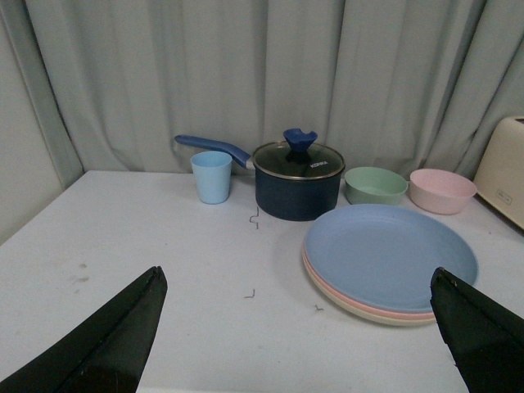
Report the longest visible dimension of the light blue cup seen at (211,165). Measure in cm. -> 10.2cm
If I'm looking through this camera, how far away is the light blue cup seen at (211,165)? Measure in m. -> 0.636m
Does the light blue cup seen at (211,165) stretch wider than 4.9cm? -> yes
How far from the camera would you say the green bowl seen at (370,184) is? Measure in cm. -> 67.9cm
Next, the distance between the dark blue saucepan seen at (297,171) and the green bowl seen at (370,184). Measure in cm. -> 21.3cm
